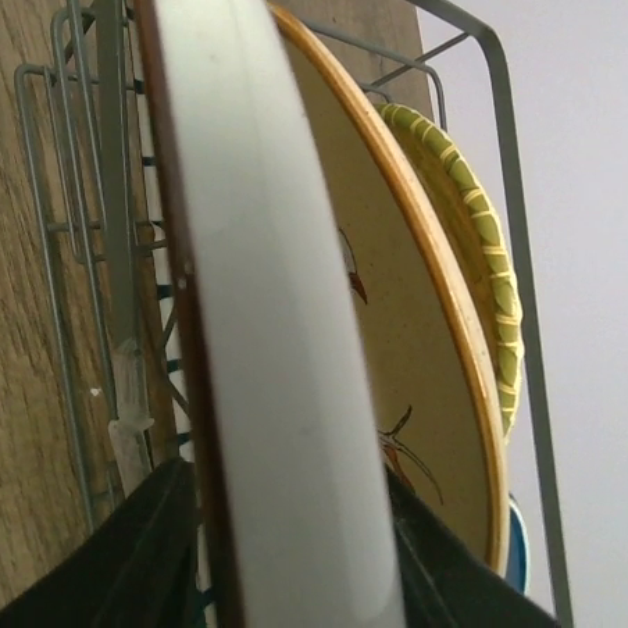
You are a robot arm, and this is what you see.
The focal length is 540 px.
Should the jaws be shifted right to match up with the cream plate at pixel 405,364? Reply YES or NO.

YES

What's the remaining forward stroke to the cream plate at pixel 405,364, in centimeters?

2 centimeters

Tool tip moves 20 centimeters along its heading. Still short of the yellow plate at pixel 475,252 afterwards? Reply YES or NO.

NO

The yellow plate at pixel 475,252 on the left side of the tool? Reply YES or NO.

NO

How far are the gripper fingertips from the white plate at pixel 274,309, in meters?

0.05 meters

